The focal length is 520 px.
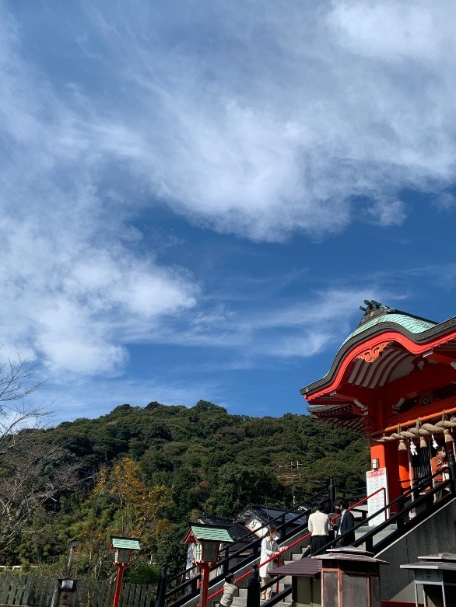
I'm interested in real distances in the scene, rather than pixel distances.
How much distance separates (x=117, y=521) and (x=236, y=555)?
63.6 feet

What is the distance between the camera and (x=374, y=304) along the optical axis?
13366mm

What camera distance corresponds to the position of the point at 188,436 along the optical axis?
71.9 m

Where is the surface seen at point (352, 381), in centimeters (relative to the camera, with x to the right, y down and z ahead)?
(317, 202, 1320)

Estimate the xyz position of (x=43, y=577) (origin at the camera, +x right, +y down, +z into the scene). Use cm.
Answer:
(-594, 888, 1668)

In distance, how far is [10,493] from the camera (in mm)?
19362

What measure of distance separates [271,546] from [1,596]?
33.7 feet

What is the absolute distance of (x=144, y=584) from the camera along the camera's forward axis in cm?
1832

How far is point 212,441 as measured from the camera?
70.1m

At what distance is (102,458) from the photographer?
59299 mm

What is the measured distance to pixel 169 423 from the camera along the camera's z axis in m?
74.6

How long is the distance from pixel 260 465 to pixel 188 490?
1318cm

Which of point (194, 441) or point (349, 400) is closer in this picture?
point (349, 400)

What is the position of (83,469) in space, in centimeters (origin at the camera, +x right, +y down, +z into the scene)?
(-1485, 1709, 5318)

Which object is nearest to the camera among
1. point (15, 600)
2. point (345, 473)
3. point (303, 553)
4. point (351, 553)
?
point (351, 553)

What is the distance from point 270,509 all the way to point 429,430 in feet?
66.1

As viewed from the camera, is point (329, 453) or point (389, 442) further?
point (329, 453)

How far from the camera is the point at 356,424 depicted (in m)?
15.2

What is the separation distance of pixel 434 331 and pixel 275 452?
58.4 m

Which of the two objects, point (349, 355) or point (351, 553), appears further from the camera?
point (349, 355)

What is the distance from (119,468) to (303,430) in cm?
5216

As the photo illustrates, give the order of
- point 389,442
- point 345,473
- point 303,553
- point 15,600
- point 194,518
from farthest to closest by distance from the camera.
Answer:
1. point 345,473
2. point 194,518
3. point 15,600
4. point 389,442
5. point 303,553

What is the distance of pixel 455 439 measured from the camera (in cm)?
1157
